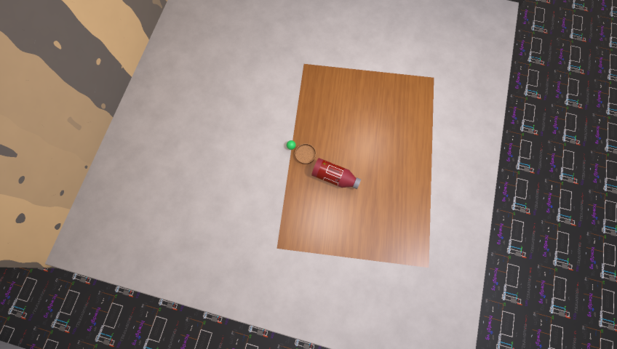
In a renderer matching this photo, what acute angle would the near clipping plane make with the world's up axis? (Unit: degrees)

74°.

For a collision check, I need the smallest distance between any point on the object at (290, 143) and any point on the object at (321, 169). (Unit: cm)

7.8 centimeters.

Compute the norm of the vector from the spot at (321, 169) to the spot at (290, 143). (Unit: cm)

12.3 centimeters.

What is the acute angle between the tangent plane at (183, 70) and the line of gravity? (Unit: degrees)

90°.

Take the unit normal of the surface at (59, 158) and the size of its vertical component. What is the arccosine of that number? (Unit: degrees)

90°.

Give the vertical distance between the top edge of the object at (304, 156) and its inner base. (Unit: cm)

1.1 centimeters.

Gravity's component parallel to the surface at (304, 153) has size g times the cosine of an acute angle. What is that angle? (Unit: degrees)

90°.

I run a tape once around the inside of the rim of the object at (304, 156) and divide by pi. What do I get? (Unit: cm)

5.8 centimeters.

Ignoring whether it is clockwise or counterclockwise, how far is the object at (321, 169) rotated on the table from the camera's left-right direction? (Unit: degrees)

23°.

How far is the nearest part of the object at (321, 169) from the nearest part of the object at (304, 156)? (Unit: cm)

1.3 centimeters.

